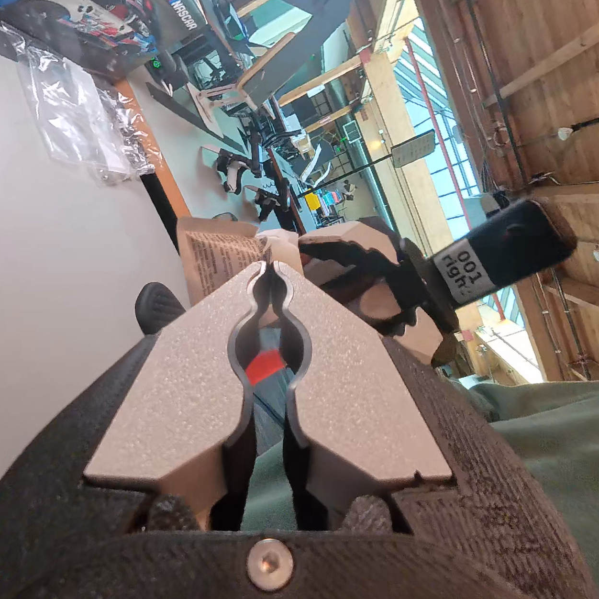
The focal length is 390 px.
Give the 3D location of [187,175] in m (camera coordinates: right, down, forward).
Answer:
(-0.269, -0.291, 0.889)

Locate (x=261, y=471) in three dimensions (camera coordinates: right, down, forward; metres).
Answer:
(-0.037, 0.156, 0.348)

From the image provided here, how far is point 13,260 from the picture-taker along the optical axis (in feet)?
1.353

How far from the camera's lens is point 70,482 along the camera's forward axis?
61 millimetres

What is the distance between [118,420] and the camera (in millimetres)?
71

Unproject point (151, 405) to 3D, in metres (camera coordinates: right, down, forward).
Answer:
(-0.030, 0.021, 0.075)

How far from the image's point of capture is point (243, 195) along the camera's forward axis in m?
1.411

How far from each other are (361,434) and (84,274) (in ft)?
1.790

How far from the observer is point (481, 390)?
42.2cm

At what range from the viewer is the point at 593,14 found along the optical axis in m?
3.229

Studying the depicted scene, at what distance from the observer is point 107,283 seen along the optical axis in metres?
0.555

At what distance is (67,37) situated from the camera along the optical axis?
0.606 meters

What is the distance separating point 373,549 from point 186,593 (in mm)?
25

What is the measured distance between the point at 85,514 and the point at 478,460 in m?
0.065

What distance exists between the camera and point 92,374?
0.461 meters
